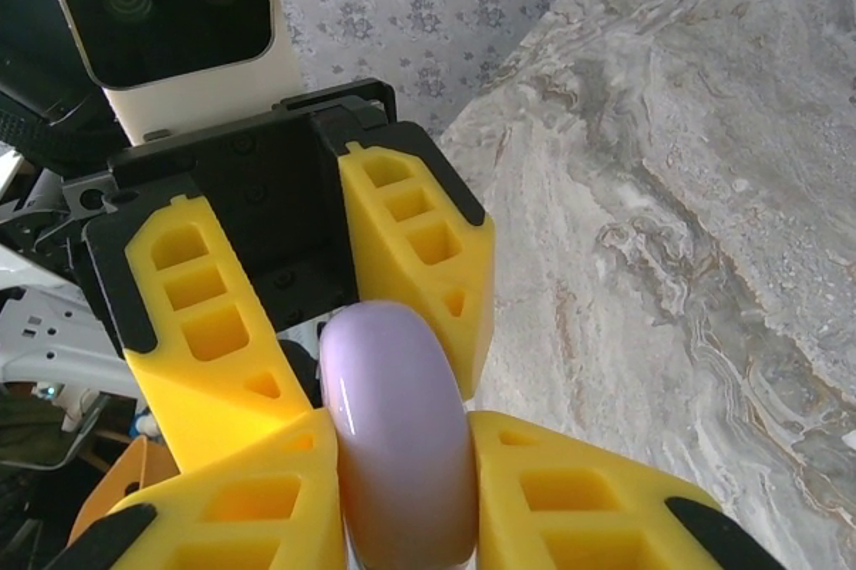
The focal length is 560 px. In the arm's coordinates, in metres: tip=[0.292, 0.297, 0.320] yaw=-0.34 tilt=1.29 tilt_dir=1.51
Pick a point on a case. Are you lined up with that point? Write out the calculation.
Case: at (398, 429)
Where the gripper would land if it went straight down: (409, 439)
Offset right in the image ≈ 0.011 m
Offset up in the image ≈ -0.006 m
Image right, in the arm's axes = (cos(yaw), sin(yaw)) = (cos(-0.34), sin(-0.34)) = (0.943, -0.333)
Image up, in the arm's axes = (-sin(yaw), cos(yaw)) = (0.333, 0.943)
Move = offset right × image right + offset up × image up = 0.011 × (0.943, -0.333) + (-0.006) × (0.333, 0.943) = (0.008, -0.009) m
New position = tip + move = (0.292, 0.297) + (0.008, -0.009) = (0.300, 0.288) m
Length of the move = √(0.008² + (-0.009)²) = 0.012 m
Lined up (within 0.02 m)? 0.012 < 0.02, so yes
